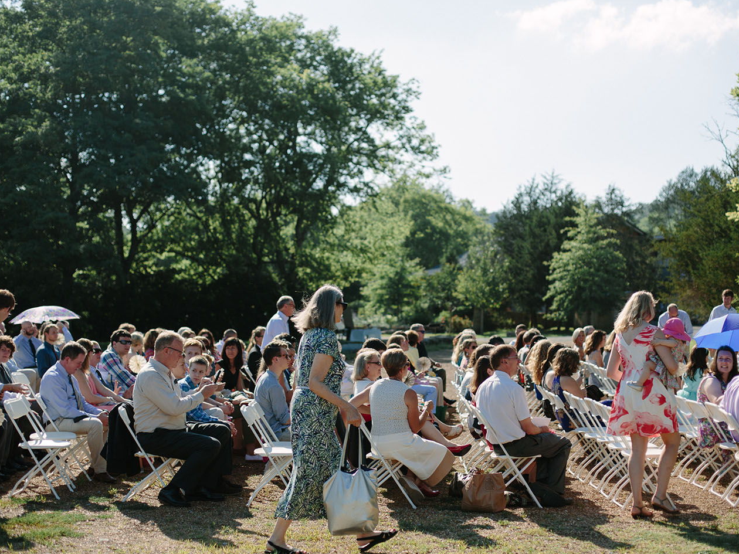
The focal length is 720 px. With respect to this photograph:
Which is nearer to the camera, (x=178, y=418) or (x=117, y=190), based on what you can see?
(x=178, y=418)

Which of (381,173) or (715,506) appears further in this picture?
(381,173)

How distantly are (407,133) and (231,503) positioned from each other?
2868cm

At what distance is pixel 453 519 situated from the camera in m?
5.90

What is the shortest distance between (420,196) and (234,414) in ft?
233

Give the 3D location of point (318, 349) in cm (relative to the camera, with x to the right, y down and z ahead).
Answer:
(-33, 46, 464)

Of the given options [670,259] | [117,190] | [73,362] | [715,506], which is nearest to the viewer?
[715,506]

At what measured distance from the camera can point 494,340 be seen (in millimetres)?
12722

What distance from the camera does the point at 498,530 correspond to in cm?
553

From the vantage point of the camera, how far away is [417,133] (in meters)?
33.8

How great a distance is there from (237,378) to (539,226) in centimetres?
3883

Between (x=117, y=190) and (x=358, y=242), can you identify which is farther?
(x=358, y=242)

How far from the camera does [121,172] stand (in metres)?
24.1

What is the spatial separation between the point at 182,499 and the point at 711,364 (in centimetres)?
539

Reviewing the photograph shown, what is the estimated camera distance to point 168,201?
2757 centimetres

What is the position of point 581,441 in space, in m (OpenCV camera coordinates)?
(2.35, 1.82, 7.98)

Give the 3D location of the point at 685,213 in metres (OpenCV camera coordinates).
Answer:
(22.43, -4.49, 50.83)

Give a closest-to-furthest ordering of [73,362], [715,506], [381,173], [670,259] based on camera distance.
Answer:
1. [715,506]
2. [73,362]
3. [381,173]
4. [670,259]

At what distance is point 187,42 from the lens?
26914mm

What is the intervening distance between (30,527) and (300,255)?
2600cm

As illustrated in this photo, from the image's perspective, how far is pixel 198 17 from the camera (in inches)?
1123

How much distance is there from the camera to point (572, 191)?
47591mm

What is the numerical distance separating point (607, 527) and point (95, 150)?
22.4m
